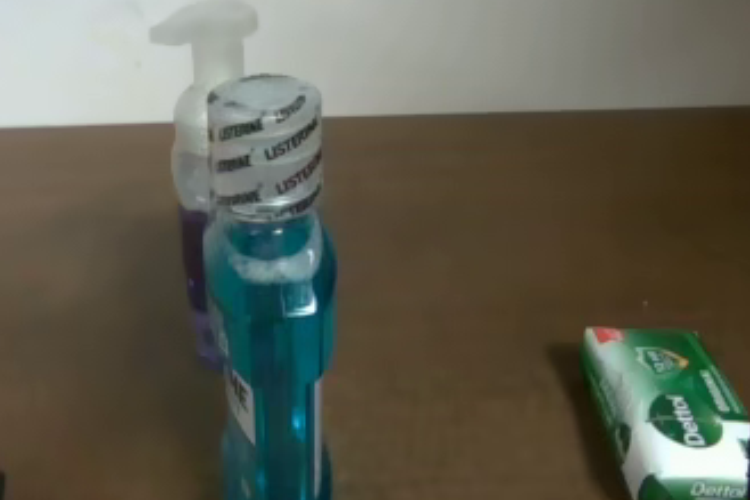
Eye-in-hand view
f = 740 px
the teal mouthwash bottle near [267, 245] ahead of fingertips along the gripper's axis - 10.8cm
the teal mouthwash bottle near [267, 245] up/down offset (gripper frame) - down 2.6cm
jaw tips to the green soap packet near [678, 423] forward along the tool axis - 15.5cm
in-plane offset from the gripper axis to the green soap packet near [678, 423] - right 13.4cm / down 13.1cm
